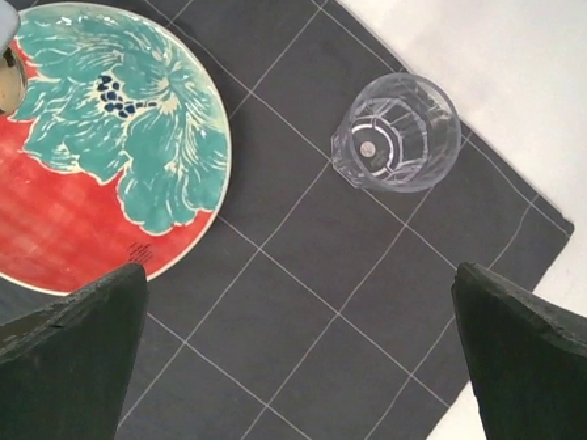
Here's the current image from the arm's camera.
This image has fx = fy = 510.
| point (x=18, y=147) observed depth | 38.7 centimeters |
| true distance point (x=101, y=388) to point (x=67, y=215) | 30.6 centimeters |
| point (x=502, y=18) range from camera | 46.9 centimeters |
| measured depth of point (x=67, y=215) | 39.1 centimeters |
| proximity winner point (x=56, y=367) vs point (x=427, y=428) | Point (x=56, y=367) |
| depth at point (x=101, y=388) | 11.6 centimeters |
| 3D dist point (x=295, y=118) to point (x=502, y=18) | 22.2 centimeters |
